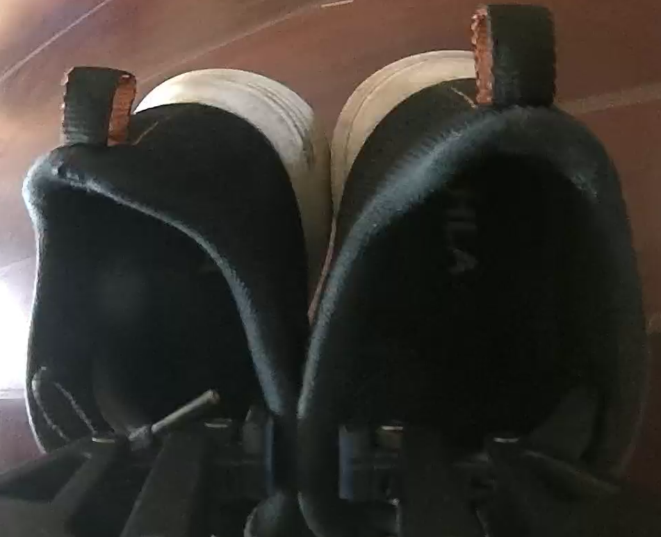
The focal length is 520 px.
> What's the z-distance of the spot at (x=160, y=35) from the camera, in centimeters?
About 43.0 centimeters from the camera.
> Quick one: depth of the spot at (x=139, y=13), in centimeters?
The spot at (x=139, y=13) sits about 44.7 centimeters away.
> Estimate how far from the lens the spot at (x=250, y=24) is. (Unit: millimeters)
The camera is 389 millimeters from the spot at (x=250, y=24).
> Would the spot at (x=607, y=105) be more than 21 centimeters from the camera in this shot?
yes
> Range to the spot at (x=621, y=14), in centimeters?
27.4 centimeters from the camera.
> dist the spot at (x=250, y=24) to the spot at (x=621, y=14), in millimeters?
My estimate is 285 millimeters.
